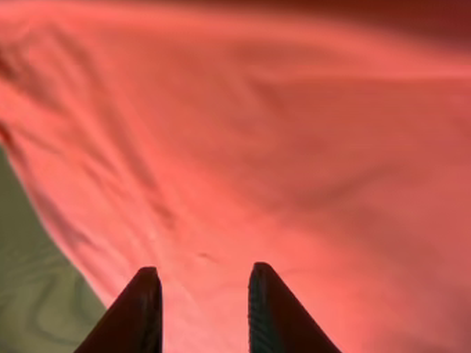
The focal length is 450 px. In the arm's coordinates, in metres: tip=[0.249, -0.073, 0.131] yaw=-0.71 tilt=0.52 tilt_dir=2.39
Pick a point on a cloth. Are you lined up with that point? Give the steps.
Cloth: pixel (319, 96)
Where the gripper would land: (356, 103)
Offset right in the picture ≈ -0.018 m
Offset up in the picture ≈ 0.001 m
Picture right, in the arm's axes = (cos(yaw), sin(yaw)) = (cos(-0.71), sin(-0.71)) = (0.758, -0.652)
Picture up, in the arm's axes = (-sin(yaw), cos(yaw)) = (0.652, 0.758)
Move = offset right × picture right + offset up × picture up = -0.018 × (0.758, -0.652) + 0.001 × (0.652, 0.758) = (-0.013, 0.012) m
New position = tip + move = (0.249, -0.073) + (-0.013, 0.012) = (0.236, -0.061) m
Distance to move = √((-0.013)² + 0.012²) = 0.018 m
Lined up (within 0.02 m)? 0.018 < 0.02, so yes
